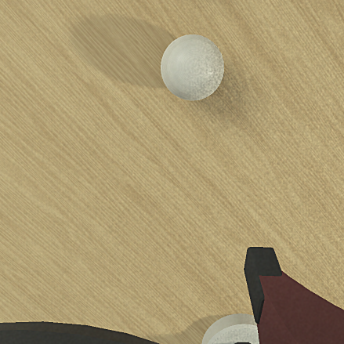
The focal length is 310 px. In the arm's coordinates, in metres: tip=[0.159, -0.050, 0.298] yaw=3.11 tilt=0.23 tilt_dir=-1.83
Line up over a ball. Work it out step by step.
Ball: at (192, 67)
Spot straight below the gripper: (151, 135)
Error right in the image: about 0.034 m
Error up in the image: about 0.066 m
Image right, in the arm's axes = (cos(yaw), sin(yaw)) = (cos(3.11), sin(3.11)) = (-1.000, 0.032)
Image up, in the arm's axes = (-sin(yaw), cos(yaw)) = (-0.032, -1.000)
Move = error right * image right + error up * image up = 0.034 * (-1.000, 0.032) + 0.066 * (-0.032, -1.000) = (-0.036, -0.065) m
New position = tip + move = (0.159, -0.050) + (-0.036, -0.065) = (0.123, -0.115) m
Distance to move = sqrt((-0.036)^2 + (-0.065)^2) = 0.074 m
Lined up to begin with (within 0.02 m)? 0.074 >= 0.02, so no
